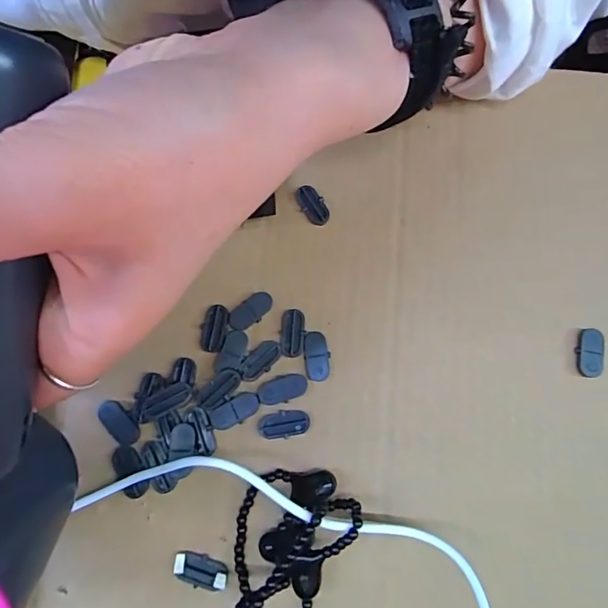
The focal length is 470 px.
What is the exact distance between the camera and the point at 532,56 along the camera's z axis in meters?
0.175

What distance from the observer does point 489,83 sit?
0.180m

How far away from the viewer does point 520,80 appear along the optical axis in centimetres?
18.9

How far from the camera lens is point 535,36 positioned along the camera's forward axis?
17.0 cm

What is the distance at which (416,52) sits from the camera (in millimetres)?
142

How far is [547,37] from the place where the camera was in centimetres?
16.9

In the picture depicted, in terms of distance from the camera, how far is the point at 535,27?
168mm
